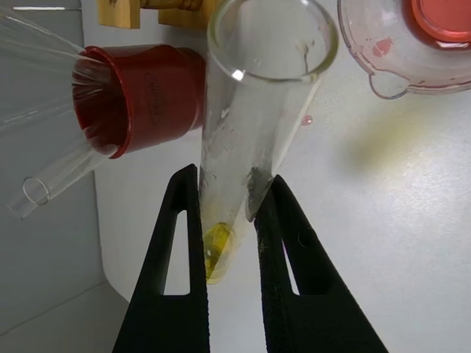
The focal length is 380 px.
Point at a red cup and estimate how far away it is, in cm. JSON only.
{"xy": [141, 110], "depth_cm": 25.9}
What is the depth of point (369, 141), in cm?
23.3
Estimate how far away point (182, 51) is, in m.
0.30
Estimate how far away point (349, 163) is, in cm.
24.8
